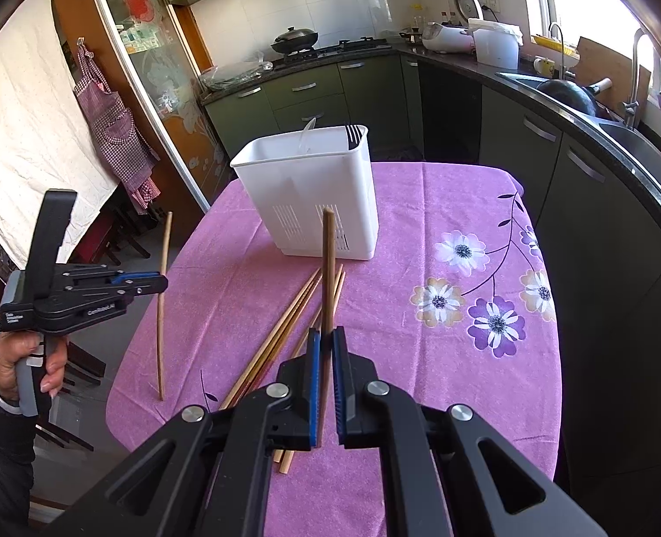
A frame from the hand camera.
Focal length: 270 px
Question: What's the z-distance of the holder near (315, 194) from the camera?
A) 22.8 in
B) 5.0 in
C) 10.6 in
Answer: C)

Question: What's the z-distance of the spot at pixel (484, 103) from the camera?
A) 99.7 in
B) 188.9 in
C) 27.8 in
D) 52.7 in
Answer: C)

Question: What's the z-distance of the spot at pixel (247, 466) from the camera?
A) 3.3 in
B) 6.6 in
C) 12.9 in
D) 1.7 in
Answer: D)

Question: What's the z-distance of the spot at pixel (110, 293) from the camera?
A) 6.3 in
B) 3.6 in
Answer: A)

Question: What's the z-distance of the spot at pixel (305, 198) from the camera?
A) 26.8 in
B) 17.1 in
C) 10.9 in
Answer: C)

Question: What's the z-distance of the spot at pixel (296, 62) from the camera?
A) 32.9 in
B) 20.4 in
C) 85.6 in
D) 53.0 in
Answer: D)

